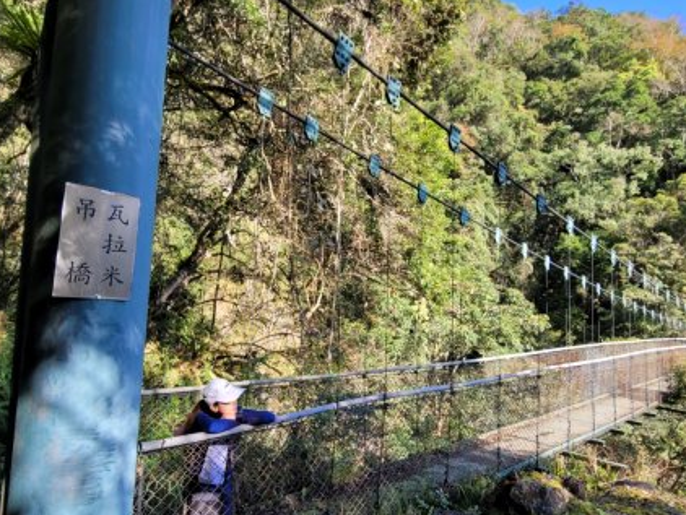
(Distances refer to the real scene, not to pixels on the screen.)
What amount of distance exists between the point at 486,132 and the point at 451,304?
9.93 meters

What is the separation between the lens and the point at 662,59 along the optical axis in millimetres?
35791

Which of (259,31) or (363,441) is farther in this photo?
(259,31)

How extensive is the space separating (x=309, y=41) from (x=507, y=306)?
8.86 metres

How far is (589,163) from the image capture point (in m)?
19.7

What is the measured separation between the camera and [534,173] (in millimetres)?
18479

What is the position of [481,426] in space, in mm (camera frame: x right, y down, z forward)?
(1426, 1743, 5138)

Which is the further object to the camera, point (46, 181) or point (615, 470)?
point (615, 470)

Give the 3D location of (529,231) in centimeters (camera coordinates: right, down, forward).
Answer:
(713, -96, 1962)

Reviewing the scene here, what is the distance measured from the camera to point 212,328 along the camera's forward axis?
6772 mm

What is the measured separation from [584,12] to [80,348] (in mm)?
49744

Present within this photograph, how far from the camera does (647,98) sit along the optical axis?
2600 cm

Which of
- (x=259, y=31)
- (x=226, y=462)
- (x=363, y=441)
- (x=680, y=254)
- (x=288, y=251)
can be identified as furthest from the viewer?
(x=680, y=254)

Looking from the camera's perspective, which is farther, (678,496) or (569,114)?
(569,114)

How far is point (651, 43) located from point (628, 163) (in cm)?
2366

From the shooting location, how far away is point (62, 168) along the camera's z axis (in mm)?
1115

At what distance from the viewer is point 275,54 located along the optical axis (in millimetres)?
5589

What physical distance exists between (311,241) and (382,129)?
1873 mm

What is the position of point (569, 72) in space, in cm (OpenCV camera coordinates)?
(1267, -1030, 2912)

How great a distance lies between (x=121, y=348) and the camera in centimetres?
112

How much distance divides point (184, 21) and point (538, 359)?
6.38 meters

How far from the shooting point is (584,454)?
6865mm

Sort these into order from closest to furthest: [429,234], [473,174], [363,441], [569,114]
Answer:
[363,441], [429,234], [473,174], [569,114]
